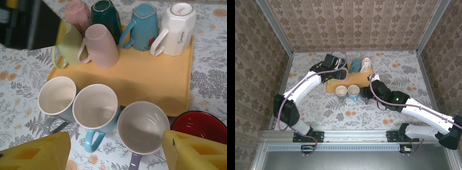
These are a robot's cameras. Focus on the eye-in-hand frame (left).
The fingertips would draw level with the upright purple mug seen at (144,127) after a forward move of 16.4 cm.
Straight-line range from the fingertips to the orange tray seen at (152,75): 29.3 cm.
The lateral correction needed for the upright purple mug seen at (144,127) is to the right.
